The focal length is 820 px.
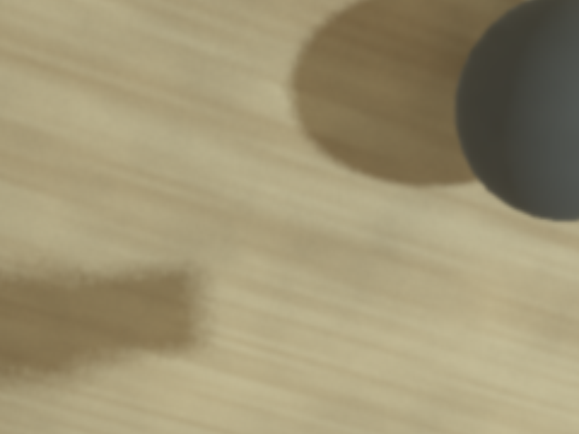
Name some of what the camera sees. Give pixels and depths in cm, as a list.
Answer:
- ball [570, 104]: 13.3 cm

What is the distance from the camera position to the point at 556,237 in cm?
18.5

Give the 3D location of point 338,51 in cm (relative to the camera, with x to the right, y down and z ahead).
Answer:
(1.1, -3.4, 17.5)

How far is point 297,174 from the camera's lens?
0.186 meters

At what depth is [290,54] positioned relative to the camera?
0.176 metres

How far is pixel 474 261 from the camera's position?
18.9cm

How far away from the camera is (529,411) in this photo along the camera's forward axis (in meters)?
0.203

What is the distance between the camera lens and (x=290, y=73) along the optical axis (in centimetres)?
17.8

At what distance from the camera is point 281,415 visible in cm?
21.0

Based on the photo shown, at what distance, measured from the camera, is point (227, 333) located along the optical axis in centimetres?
20.3

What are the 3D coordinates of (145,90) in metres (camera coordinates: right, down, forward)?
(-0.030, -0.027, 0.183)
